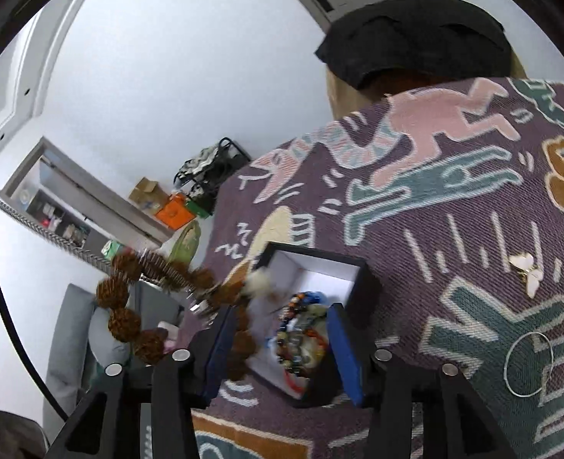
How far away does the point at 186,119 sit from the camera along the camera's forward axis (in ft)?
5.236

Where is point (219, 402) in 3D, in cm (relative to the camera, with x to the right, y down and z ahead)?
(-7.3, 19.8, 21.4)

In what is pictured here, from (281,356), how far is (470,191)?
246mm

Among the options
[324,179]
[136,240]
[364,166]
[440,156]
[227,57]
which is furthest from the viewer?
[136,240]

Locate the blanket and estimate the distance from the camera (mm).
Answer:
[449,216], 187 mm

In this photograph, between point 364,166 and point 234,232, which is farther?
point 234,232

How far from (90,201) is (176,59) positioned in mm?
1836

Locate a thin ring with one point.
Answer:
(530, 364)

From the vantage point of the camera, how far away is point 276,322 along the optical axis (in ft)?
0.771

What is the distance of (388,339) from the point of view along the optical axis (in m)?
0.165

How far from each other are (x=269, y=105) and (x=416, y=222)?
1.564 metres

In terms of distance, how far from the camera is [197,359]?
0.071 meters

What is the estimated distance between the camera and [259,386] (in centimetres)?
20.3

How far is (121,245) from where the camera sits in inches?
117.27

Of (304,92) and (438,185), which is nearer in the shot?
(438,185)

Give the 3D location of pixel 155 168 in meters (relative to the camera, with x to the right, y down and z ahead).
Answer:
(-1.225, -0.613, 2.018)

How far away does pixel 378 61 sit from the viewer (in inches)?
13.96

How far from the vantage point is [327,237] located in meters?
0.265

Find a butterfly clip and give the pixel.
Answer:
(526,272)

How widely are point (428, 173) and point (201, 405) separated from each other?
283 millimetres
